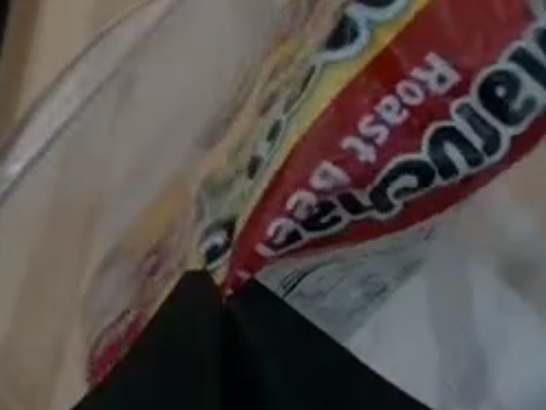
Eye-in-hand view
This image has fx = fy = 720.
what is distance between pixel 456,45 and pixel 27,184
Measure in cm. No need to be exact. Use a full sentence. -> The distance separating pixel 456,45 and pixel 27,184 is roughly 27 cm.
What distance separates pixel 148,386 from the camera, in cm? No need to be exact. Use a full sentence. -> The distance between the camera and pixel 148,386 comes out to 7 cm.
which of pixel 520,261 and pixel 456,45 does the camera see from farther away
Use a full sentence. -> Seen from the camera, of pixel 520,261 and pixel 456,45 the further one is pixel 520,261.
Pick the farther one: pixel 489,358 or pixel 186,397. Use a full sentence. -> Between pixel 489,358 and pixel 186,397, the object deeper in the scene is pixel 489,358.
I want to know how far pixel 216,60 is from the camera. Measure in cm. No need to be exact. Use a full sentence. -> From the viewpoint of this photo, pixel 216,60 is 31 cm away.
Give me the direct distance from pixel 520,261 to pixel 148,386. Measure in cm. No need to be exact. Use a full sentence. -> distance from pixel 520,261 to pixel 148,386 is roughly 26 cm
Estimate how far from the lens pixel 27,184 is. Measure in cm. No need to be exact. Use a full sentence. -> From the look of it, pixel 27,184 is 33 cm from the camera.
